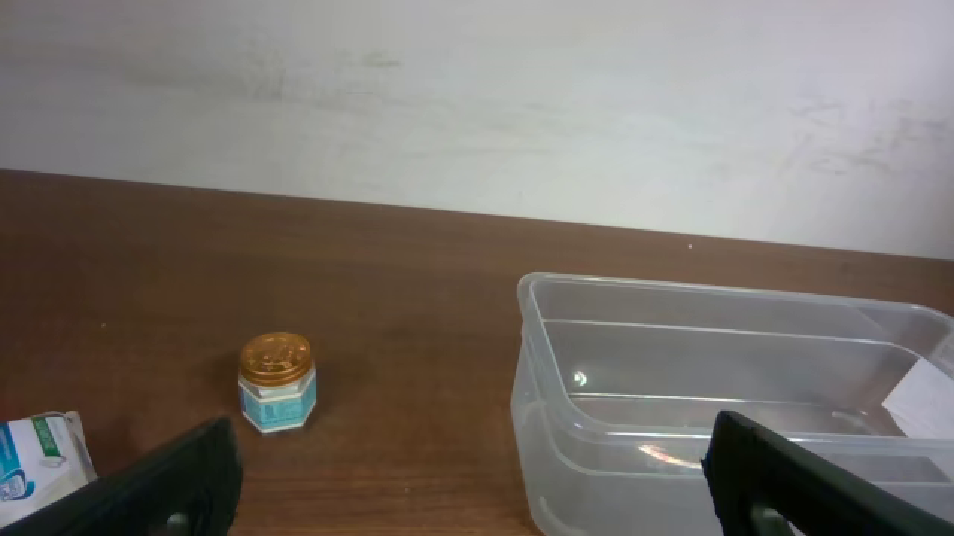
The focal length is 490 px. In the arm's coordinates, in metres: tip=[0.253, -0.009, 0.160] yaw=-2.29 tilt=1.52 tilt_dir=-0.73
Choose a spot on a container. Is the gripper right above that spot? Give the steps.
Container: at (650, 355)
Spot straight below the gripper: below the picture
Gap right in the picture ≈ 0.146 m
Gap up in the picture ≈ 0.211 m
Picture right, in the arm's axes = (cos(yaw), sin(yaw)) = (cos(-2.29), sin(-2.29)) = (-0.659, -0.752)
Picture up, in the arm's axes = (-sin(yaw), cos(yaw)) = (0.752, -0.659)
Move = gap right · picture right + gap up · picture up = 0.146 · (-0.659, -0.752) + 0.211 · (0.752, -0.659) = (0.062, -0.249) m
New position = tip + move = (0.253, -0.009) + (0.062, -0.249) = (0.315, -0.258) m
Length of the move = √(0.062² + (-0.249)²) = 0.257 m
Lined up (within 0.02 m)? 0.257 ≥ 0.02, so no
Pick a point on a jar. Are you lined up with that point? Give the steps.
Jar: at (276, 365)
Spot straight below the gripper: below the picture
Gap right in the picture ≈ -0.097 m
Gap up in the picture ≈ 0.147 m
Picture right, in the arm's axes = (cos(yaw), sin(yaw)) = (cos(-2.29), sin(-2.29)) = (-0.659, -0.752)
Picture up, in the arm's axes = (-sin(yaw), cos(yaw)) = (0.752, -0.659)
Move = gap right · picture right + gap up · picture up = -0.097 · (-0.659, -0.752) + 0.147 · (0.752, -0.659) = (0.174, -0.024) m
New position = tip + move = (0.253, -0.009) + (0.174, -0.024) = (0.427, -0.033) m
Length of the move = √(0.174² + (-0.024)²) = 0.176 m
Lined up (within 0.02 m)? 0.176 ≥ 0.02, so no
